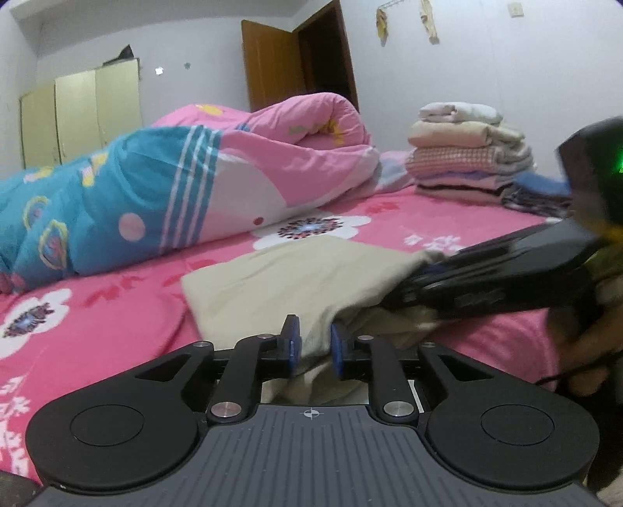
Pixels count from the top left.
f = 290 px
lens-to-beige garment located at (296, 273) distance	28.0 centimetres
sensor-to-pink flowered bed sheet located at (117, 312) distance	34.9 centimetres
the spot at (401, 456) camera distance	4.3 centimetres
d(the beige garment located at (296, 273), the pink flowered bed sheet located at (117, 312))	28.4 centimetres
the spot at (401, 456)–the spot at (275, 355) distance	6.5 centimetres
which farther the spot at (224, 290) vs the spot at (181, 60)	The spot at (181, 60)
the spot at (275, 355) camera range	10.1 centimetres
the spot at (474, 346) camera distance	19.7 centimetres
